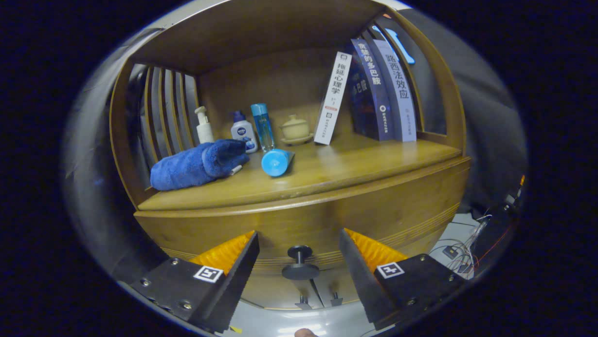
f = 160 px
Q: distance between the point at (357, 115) and the rolled blue towel at (197, 164) (centimetres)? -> 37.7 cm
Can you measure the point at (409, 122) to the blue tube at (278, 162) (centimetres)? -> 24.4 cm
Which one is less deep in the scene, the point at (198, 78) or the blue tube at (278, 162)? -> The blue tube at (278, 162)
Estimate how far from the lens the point at (177, 150) is. In centimetres, please. -> 30.4 cm
